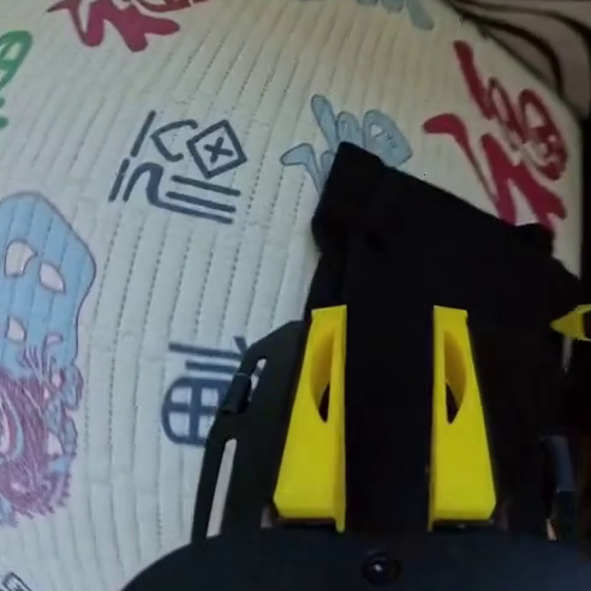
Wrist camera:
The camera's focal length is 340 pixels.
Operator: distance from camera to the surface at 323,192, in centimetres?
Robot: 23.1
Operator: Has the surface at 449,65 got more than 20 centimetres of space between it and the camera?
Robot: Yes
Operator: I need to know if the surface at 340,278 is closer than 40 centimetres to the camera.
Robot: Yes
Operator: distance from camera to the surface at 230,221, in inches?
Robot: 8.7
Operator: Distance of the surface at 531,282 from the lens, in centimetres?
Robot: 27.4
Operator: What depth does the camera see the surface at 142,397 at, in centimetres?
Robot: 20.1
